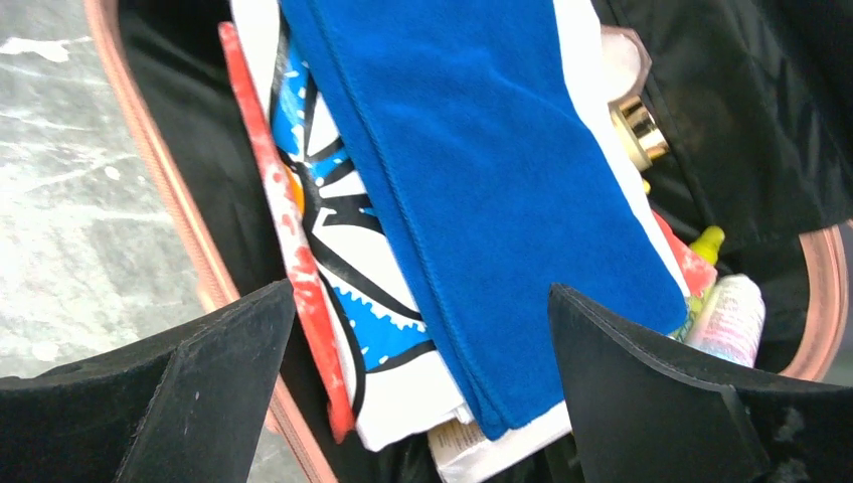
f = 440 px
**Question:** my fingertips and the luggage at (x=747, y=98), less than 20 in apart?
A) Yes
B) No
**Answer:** A

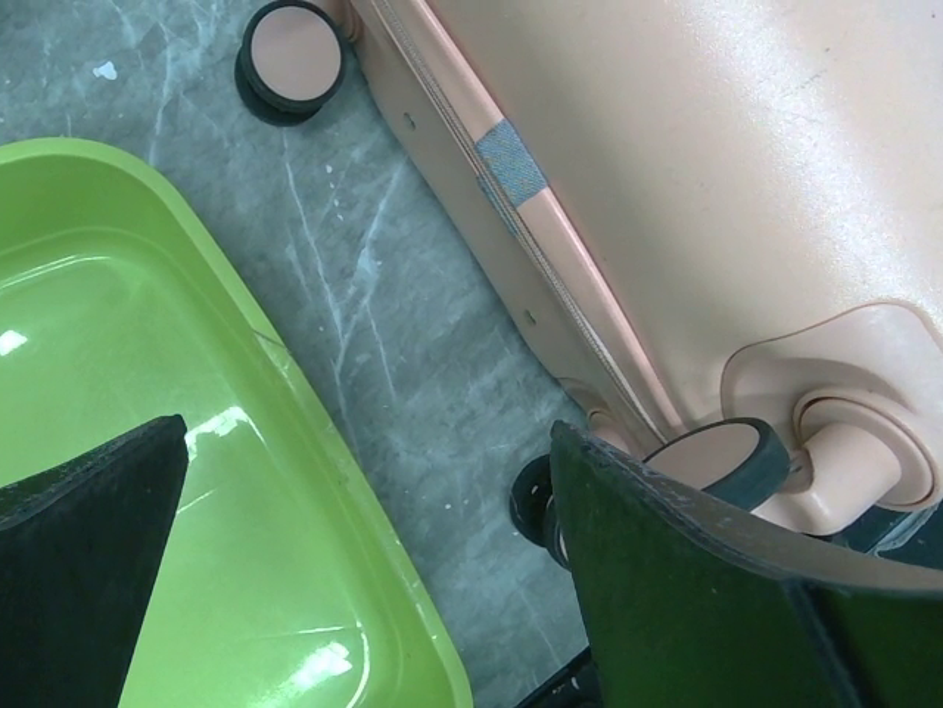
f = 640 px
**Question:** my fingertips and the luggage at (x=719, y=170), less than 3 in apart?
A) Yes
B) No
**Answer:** B

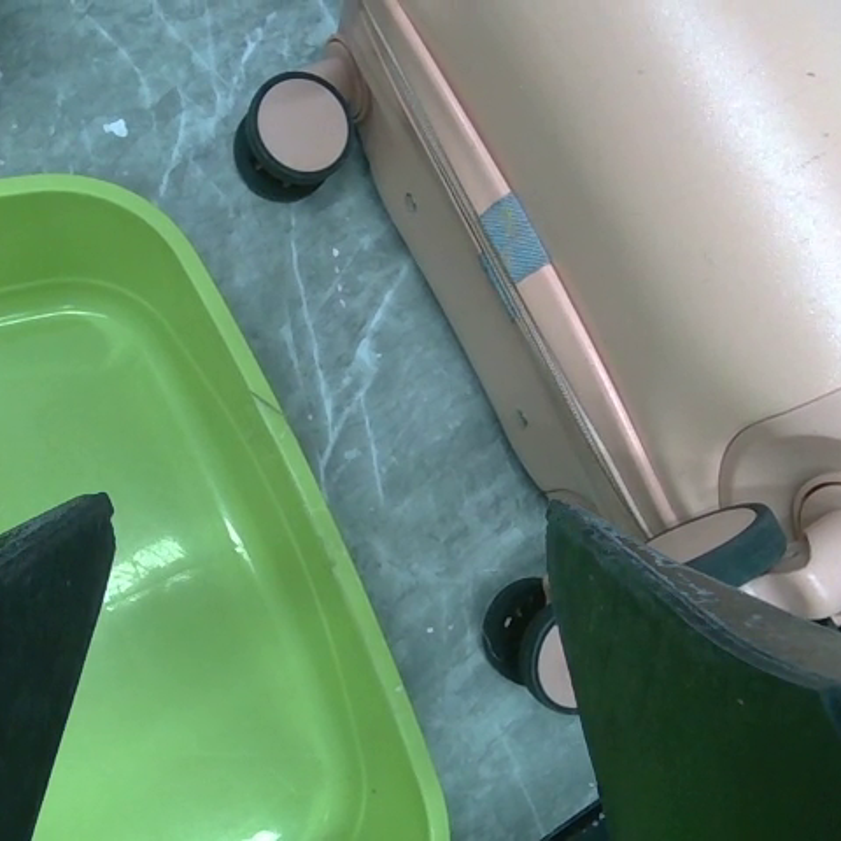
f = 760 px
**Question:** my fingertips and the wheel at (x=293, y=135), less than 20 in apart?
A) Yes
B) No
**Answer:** A

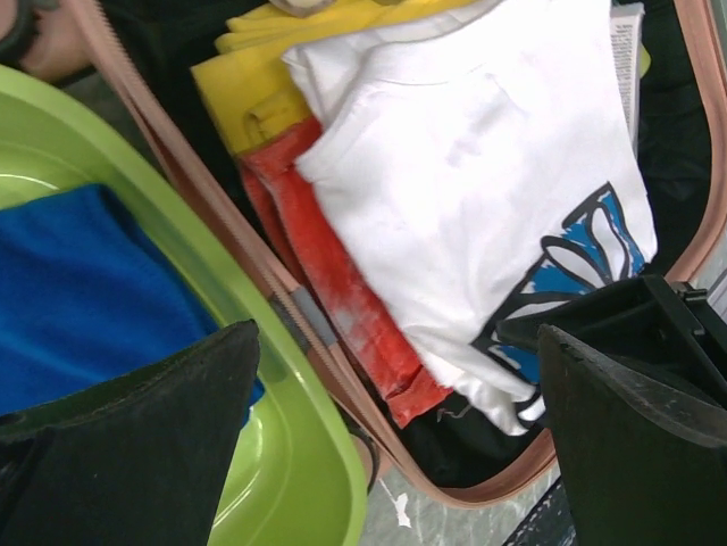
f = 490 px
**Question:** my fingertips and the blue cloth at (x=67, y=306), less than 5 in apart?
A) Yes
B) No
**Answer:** B

